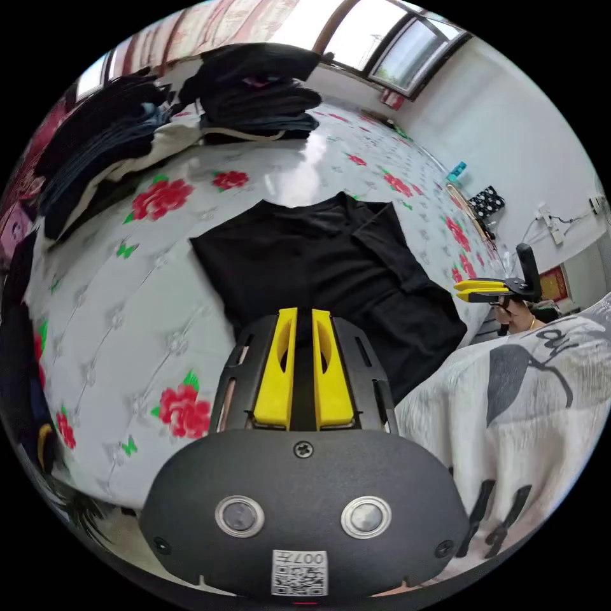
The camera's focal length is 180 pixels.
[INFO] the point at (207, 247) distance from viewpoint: 26.0 centimetres.
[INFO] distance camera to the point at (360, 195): 44.3 centimetres.
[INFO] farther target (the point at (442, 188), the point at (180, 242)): The point at (442, 188).
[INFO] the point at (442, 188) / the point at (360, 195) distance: 99.9 centimetres.
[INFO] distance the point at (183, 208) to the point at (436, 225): 83.1 centimetres.
